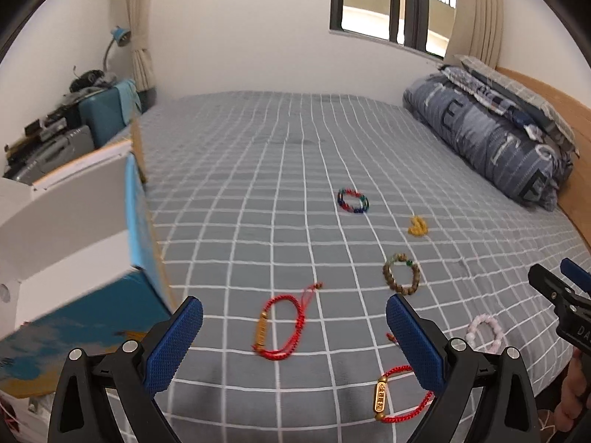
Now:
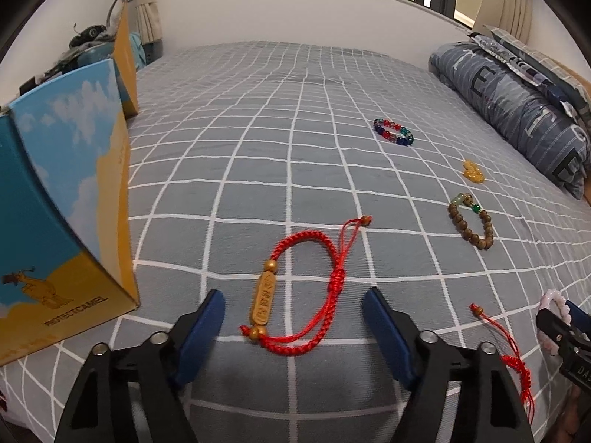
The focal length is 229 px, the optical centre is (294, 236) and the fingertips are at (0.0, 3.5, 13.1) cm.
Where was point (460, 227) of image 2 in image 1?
[389, 281]
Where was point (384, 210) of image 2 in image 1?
[332, 276]
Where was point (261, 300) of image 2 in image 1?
[260, 332]
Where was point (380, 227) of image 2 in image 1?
[328, 288]
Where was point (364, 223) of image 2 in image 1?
[317, 287]
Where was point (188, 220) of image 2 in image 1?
[212, 289]
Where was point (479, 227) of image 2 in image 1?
[409, 278]
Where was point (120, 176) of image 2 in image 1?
[154, 252]
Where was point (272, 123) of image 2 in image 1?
[259, 205]
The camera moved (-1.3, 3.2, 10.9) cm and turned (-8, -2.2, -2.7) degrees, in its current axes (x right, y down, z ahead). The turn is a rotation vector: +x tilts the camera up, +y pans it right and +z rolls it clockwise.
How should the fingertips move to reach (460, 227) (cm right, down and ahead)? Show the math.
In image 1: (389, 281)
Lens distortion: too large to triangulate
Depth by eye ≈ 15.2 cm
Right of the camera ≈ 13.8 cm
Down from the camera ≈ -0.8 cm
Offset = (right, down, depth) - fingertips = (13.8, -0.8, 15.2) - (0.0, 3.5, 13.1) = (13.8, -4.3, 2.1) cm
Between the fingers? no
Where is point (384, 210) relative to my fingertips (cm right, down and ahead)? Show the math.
In image 1: (332, 276)
Lens distortion: too large to triangulate
Depth by eye ≈ 16.0 cm
Right of the camera ≈ 6.7 cm
Down from the camera ≈ -2.0 cm
Offset = (right, down, depth) - fingertips = (6.7, -2.0, 16.0) - (0.0, 3.5, 13.1) = (6.7, -5.5, 2.9) cm
Between the fingers? no
